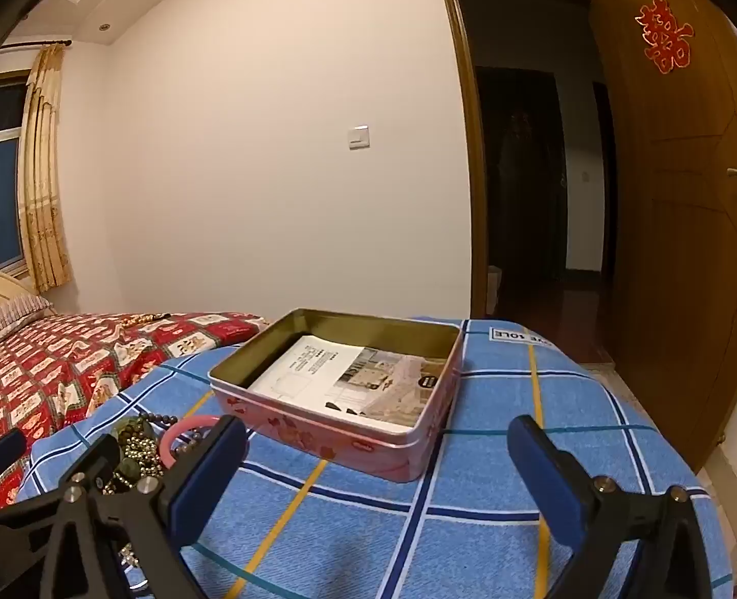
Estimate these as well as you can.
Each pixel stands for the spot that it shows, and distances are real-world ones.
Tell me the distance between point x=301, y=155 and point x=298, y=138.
0.3 ft

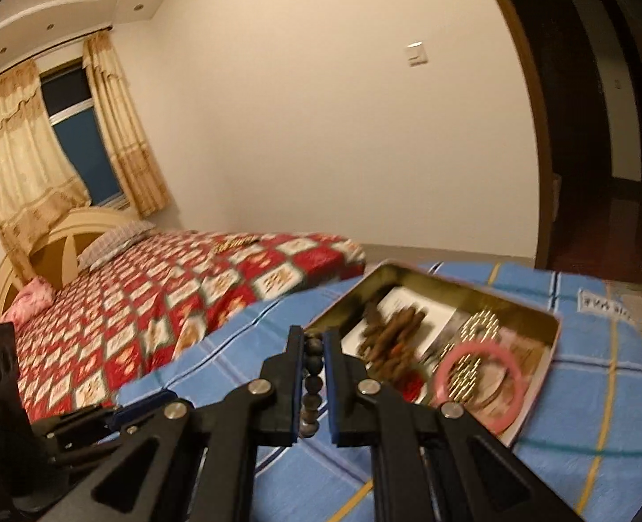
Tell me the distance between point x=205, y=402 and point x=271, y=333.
0.4 ft

